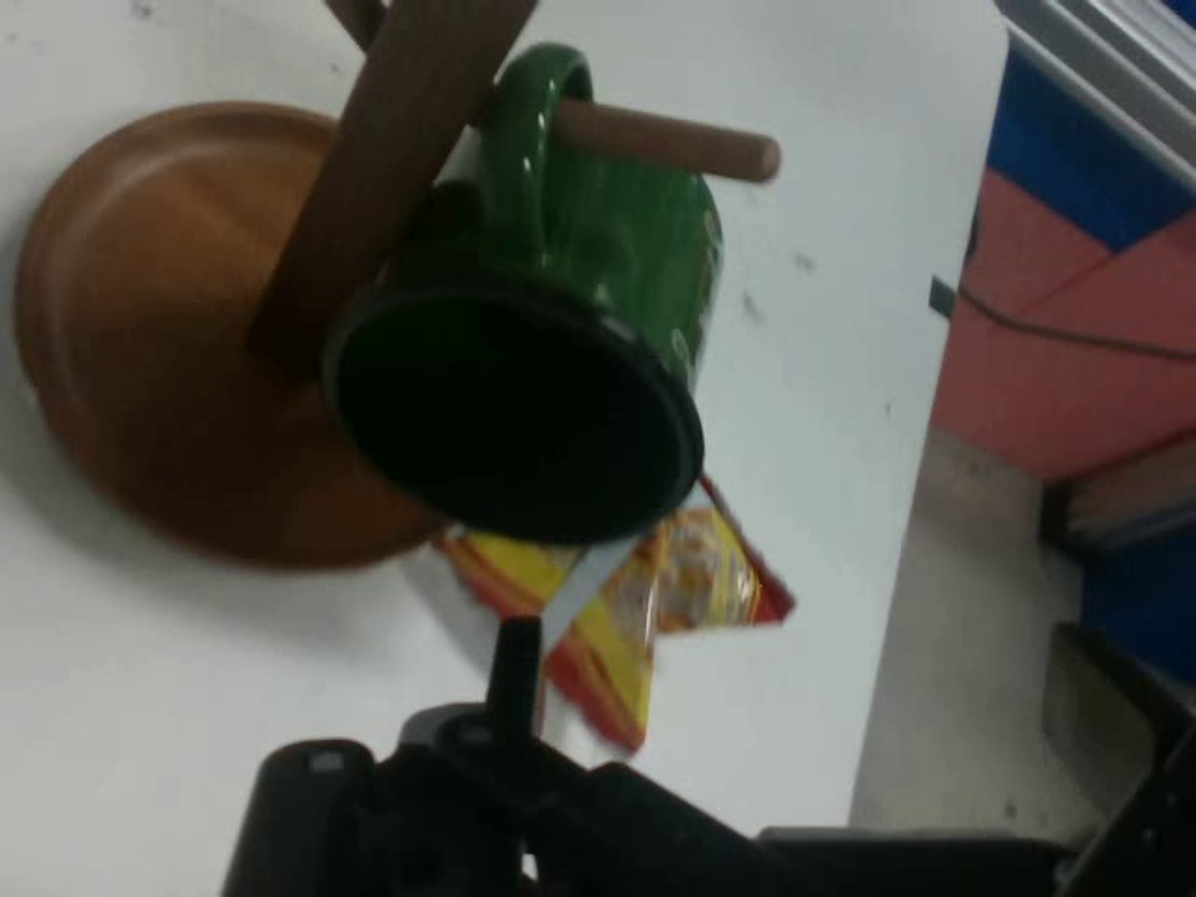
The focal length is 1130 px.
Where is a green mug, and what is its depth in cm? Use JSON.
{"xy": [509, 372], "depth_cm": 29.5}
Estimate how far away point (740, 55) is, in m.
0.49
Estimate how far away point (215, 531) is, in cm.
30.5
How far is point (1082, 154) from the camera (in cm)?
89.7
